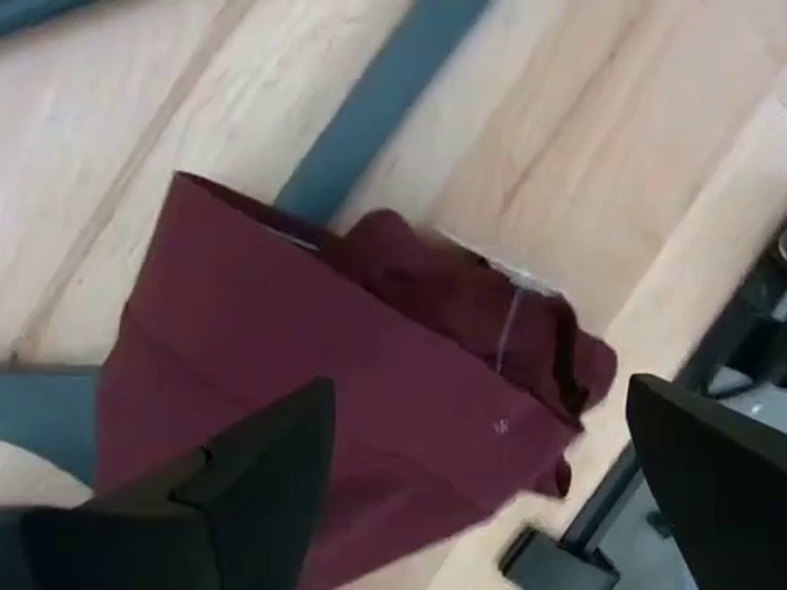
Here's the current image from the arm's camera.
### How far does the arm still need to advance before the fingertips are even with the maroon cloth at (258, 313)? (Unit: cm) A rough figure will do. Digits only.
3

